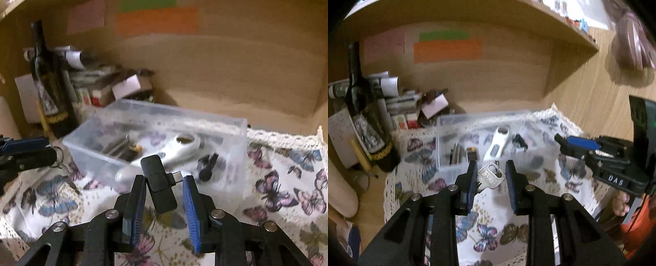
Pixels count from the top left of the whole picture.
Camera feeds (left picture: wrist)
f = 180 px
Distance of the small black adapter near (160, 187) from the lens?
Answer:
~0.119 m
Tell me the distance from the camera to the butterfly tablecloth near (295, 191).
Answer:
~0.219 m
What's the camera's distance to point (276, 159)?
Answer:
~0.287 m
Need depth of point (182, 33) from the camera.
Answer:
~0.348 m
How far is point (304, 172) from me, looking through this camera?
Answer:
~0.249 m
